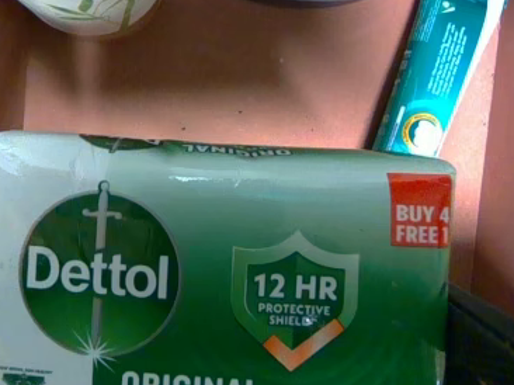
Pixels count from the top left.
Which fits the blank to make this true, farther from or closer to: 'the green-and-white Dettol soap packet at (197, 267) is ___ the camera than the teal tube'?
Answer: Closer to.
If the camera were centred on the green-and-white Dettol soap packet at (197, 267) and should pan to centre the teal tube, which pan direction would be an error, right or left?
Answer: Left.
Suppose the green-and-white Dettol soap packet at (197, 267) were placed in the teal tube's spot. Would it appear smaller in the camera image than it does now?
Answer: Yes.
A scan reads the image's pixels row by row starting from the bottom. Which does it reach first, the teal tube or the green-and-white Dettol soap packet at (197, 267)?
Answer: The green-and-white Dettol soap packet.
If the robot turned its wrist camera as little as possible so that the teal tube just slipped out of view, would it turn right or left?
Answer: Left.
